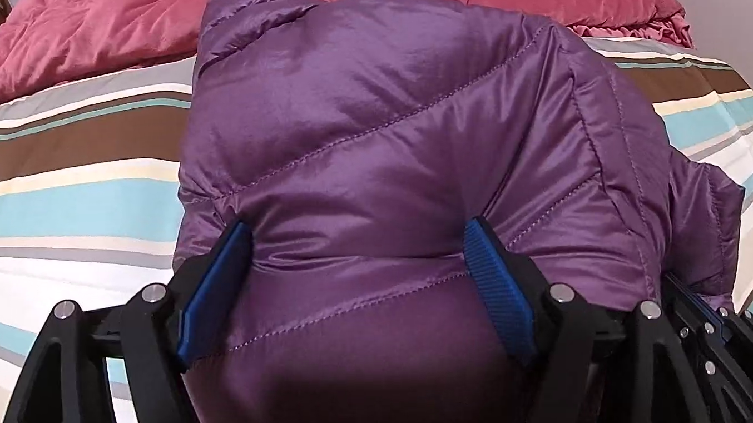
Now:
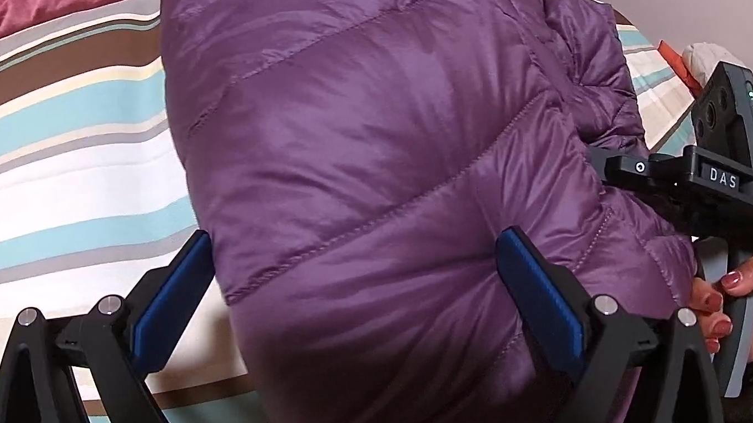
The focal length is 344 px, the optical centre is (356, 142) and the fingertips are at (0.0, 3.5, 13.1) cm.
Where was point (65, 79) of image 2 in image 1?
[97, 164]
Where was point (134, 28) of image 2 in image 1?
[176, 105]
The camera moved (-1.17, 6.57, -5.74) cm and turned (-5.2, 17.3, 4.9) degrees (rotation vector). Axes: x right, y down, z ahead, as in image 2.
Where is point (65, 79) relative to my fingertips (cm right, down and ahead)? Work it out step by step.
Same point in image 1: (97, 164)
Lens distortion: too large to triangulate
Depth by eye ≈ 18.3 cm
Right of the camera ≈ -21.6 cm
Down from the camera ≈ -4.7 cm
Offset = (right, down, depth) - fingertips = (-21.6, -4.7, 18.3) - (0.0, 3.5, 13.1) = (-21.6, -8.2, 5.2) cm
Between the fingers? no
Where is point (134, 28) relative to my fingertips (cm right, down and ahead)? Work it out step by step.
Same point in image 1: (176, 105)
Lens distortion: too large to triangulate
Depth by eye ≈ 23.8 cm
Right of the camera ≈ -19.0 cm
Down from the camera ≈ -9.8 cm
Offset = (right, down, depth) - fingertips = (-19.0, -9.8, 23.8) - (0.0, 3.5, 13.1) = (-19.0, -13.3, 10.7) cm
Between the fingers? no
